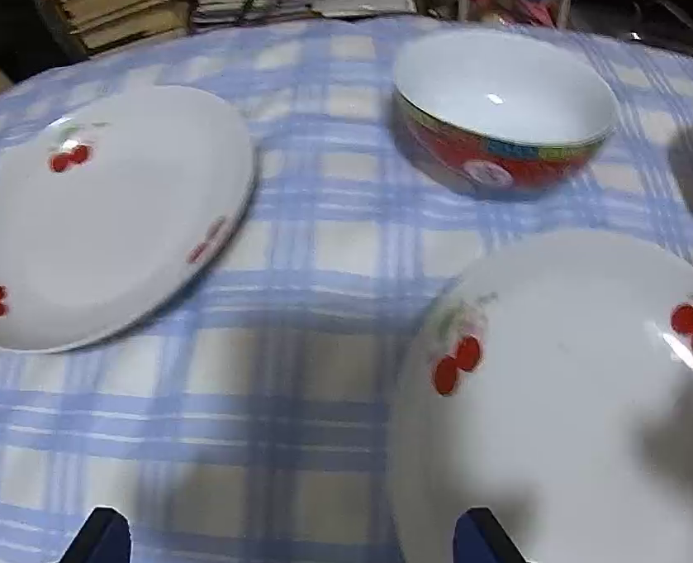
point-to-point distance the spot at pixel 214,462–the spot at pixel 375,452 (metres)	0.066
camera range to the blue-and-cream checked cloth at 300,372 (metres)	0.209
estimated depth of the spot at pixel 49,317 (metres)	0.236
